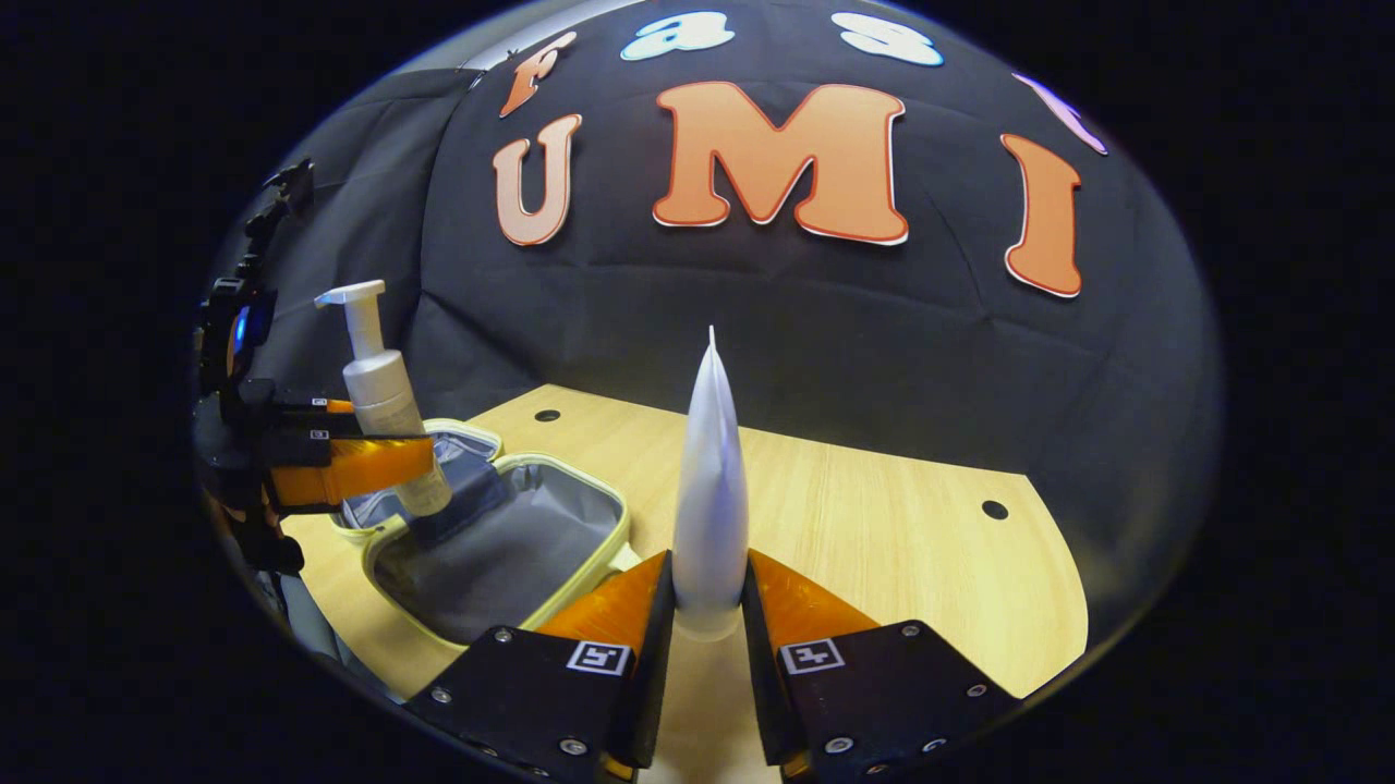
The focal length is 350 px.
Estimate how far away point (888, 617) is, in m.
0.266
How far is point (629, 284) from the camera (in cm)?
54.8
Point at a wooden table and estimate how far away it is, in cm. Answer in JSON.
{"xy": [894, 544], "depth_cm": 36.8}
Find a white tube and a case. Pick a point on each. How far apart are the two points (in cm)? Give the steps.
White tube: pixel (708, 479), depth ≈ 9.9 cm
Case: pixel (512, 539), depth ≈ 34.9 cm
Offset across the image ≈ 28.1 cm
Depth offset = 34.9 - 9.9 = 25.0 cm
Total distance = √(offset across the image² + depth offset²) = √(28.1² + 25.0²) = 37.6 cm
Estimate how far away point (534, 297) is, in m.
0.631
